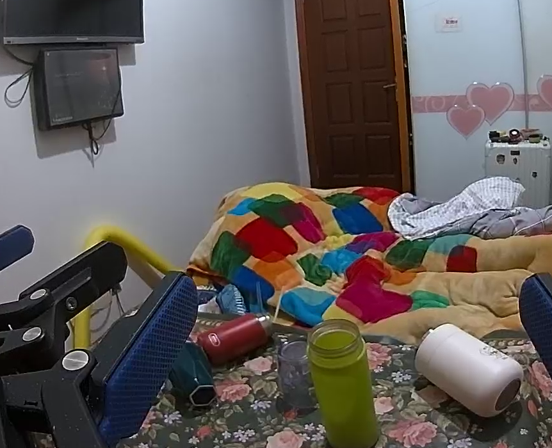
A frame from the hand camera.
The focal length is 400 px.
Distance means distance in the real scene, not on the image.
- point-to-point distance point [497, 142]–point [72, 255]: 208.0cm
- the white cup depth (from camera): 41.5cm
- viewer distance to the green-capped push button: green-capped push button not found
- pixel of the red cup: [232, 337]
- Euclidean distance point [440, 235] to the green cup at [342, 383]: 78.6cm
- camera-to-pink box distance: not found
- more remote of the dark teal cup and point [298, 216]: point [298, 216]
- foreground pick, point [438, 227] vs point [350, 333]: point [350, 333]
